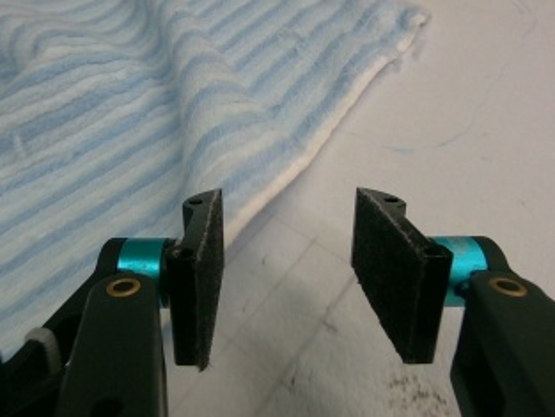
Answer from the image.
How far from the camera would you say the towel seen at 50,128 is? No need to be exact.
0.18 m
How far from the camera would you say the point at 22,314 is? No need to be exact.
0.13 m
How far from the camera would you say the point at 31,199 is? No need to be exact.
0.16 m
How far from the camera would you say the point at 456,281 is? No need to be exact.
0.08 m
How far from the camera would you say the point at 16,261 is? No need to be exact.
0.14 m
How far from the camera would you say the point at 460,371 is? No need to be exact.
0.07 m
